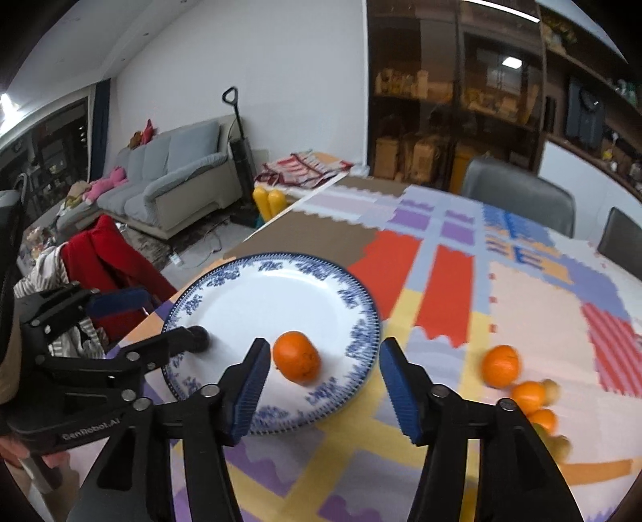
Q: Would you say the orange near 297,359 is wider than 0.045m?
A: No.
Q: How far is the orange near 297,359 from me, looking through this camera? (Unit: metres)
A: 0.165
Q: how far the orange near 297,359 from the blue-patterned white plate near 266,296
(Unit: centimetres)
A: 11.6
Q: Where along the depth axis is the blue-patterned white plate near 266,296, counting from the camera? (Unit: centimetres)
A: 26.6
